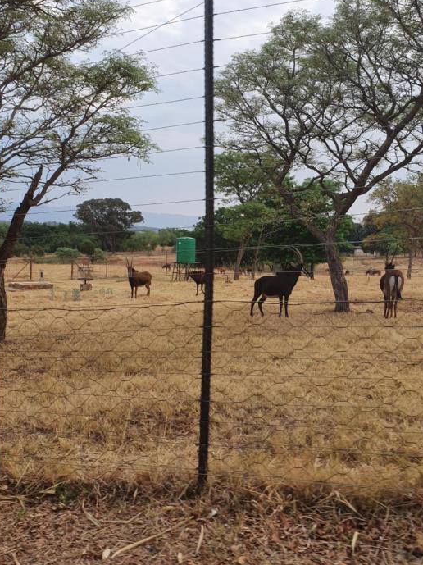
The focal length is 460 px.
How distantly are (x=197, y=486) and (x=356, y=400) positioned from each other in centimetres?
260

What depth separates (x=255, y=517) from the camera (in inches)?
107

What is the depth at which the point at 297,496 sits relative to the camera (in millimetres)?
2865

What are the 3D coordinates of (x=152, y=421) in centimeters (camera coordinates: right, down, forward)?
(-54, 129, 428)

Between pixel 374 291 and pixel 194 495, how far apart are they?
17.1 meters

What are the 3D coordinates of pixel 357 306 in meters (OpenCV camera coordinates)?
(4.94, 0.80, 15.54)

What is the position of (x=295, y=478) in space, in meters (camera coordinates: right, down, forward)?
(0.54, 1.25, 2.95)

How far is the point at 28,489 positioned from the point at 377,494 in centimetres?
224

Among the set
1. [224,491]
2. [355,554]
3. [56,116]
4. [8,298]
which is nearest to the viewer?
[355,554]

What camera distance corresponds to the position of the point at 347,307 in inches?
520

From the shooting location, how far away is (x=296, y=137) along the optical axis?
13.6m

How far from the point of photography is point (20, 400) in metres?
4.89

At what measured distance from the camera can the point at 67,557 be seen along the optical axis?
244 centimetres

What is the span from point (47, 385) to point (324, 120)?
1077 cm

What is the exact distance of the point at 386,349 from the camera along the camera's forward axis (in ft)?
24.1

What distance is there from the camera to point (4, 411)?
14.7ft

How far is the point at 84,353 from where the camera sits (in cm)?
753

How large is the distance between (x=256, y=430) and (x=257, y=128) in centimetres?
1139

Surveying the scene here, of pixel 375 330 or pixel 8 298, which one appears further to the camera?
pixel 8 298

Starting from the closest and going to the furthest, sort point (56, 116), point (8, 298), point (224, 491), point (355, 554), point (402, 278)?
point (355, 554) < point (224, 491) < point (56, 116) < point (402, 278) < point (8, 298)

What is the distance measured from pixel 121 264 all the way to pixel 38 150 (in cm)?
1159

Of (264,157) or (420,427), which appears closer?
(420,427)

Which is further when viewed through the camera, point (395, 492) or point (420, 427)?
point (420, 427)
